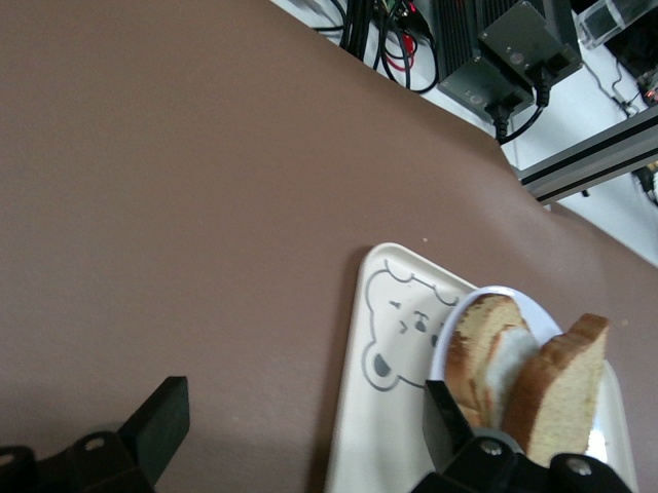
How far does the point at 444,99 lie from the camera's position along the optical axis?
487mm

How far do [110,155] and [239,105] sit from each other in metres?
0.102

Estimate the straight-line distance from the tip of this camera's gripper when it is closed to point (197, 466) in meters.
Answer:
0.085

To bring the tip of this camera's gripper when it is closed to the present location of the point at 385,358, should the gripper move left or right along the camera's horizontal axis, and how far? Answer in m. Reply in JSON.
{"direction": "right", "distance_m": 0.049}

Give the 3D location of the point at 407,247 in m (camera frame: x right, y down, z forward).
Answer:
(0.066, -0.004, 0.347)

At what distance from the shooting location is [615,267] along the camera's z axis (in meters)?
0.611

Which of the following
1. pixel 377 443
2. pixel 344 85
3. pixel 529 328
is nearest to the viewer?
pixel 377 443

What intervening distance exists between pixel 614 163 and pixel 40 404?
0.518m

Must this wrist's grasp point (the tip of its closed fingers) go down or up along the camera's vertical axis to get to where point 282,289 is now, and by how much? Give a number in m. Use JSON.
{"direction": "up", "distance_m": 0.037}

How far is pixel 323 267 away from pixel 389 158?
0.142 m

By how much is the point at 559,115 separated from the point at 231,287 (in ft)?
2.418

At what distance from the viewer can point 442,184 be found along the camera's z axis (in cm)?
40.8

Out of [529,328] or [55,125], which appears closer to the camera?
[55,125]

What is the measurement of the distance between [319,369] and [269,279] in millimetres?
67

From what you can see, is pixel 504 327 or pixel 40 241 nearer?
pixel 40 241

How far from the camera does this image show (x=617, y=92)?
40.75 inches

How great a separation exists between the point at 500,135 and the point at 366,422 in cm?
40.6

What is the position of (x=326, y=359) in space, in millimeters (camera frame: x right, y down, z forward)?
(-4, 73, 266)

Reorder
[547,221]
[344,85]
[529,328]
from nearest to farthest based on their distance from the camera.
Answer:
[529,328], [344,85], [547,221]

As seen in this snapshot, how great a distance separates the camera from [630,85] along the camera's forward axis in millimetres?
1149

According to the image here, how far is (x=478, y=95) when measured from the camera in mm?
494

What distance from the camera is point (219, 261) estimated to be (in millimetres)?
245

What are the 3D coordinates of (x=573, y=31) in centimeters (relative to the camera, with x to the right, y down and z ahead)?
(28.3, -25.8, 46.4)

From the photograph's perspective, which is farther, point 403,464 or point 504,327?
point 504,327

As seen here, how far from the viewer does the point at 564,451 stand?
0.865ft

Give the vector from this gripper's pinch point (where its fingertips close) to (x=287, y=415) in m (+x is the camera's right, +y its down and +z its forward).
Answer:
(-0.017, 0.036, 0.074)

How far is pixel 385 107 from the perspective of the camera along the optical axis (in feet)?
1.294
